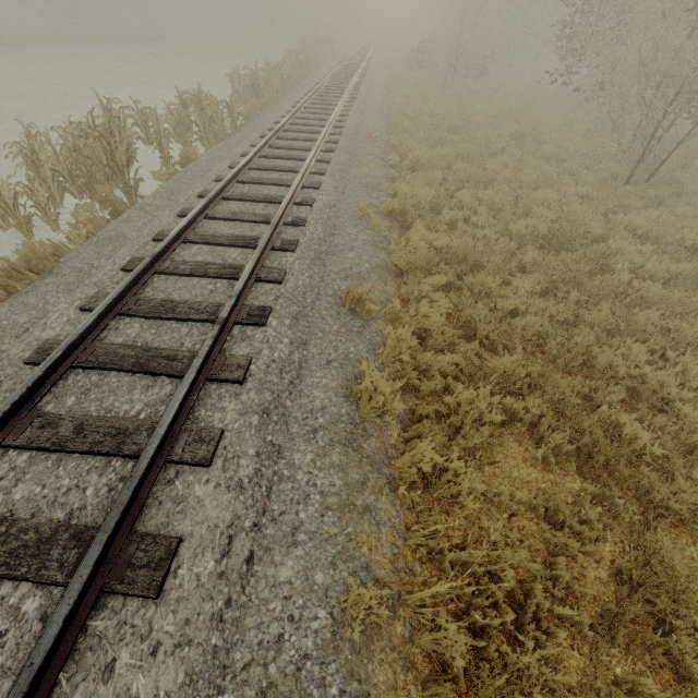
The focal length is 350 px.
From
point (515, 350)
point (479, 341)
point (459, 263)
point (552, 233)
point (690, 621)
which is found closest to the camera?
point (690, 621)

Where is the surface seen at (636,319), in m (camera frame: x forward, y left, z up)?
(5.39, -4.44, 0.46)

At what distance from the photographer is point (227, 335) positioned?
14.3 feet

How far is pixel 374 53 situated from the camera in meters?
34.5

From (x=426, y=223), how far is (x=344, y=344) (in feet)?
14.7

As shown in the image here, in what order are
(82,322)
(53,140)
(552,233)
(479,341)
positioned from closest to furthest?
(82,322) < (479,341) < (552,233) < (53,140)

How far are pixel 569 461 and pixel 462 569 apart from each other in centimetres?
193

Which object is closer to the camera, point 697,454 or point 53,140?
point 697,454

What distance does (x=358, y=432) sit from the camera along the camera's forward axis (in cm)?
372

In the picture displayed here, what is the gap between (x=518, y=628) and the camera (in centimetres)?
297

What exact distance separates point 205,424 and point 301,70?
1037 inches

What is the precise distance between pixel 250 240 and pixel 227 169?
158 inches

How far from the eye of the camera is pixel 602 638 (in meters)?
2.97

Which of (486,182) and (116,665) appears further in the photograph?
(486,182)

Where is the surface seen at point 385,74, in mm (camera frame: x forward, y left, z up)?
(25500, -2670, 20041)

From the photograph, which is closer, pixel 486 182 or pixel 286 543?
pixel 286 543

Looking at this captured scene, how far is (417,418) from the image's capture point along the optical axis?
4277 mm

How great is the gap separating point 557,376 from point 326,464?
9.69 ft

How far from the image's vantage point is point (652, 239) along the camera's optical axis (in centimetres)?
784

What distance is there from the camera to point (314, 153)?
9.53 meters

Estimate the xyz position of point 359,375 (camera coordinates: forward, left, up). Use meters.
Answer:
(4.29, -0.13, -0.33)

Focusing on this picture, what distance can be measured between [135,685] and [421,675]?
1.97 meters

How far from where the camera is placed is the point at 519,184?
32.5 feet
